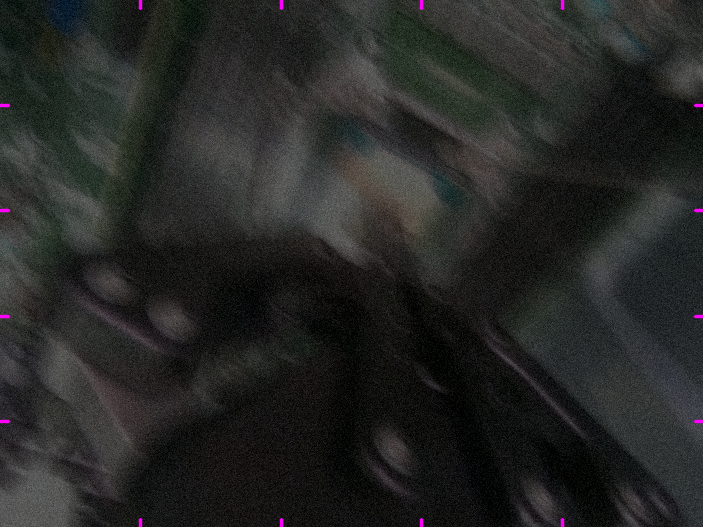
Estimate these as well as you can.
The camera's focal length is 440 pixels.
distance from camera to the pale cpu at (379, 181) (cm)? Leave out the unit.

15.5

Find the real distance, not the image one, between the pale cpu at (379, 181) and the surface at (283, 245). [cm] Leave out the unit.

6.2

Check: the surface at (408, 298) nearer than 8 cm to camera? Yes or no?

No.

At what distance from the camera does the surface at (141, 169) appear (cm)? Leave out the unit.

14.2

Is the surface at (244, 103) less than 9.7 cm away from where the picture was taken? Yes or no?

No.

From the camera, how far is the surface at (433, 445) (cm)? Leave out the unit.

7.5

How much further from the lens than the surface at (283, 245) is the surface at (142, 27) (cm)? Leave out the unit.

2.6

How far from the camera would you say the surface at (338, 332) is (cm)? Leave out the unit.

10.2

